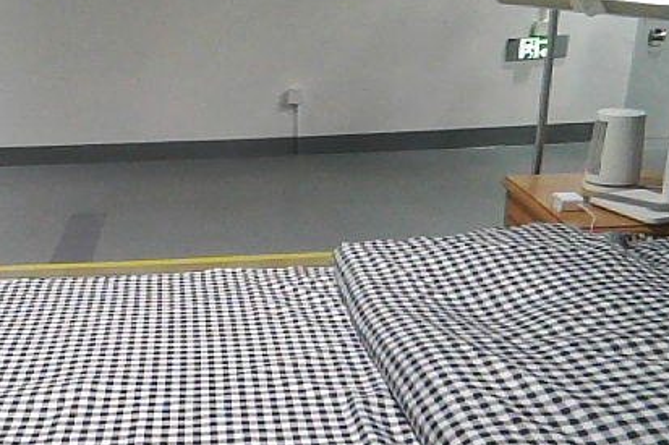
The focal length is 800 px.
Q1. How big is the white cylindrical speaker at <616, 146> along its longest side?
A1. 0.181 metres

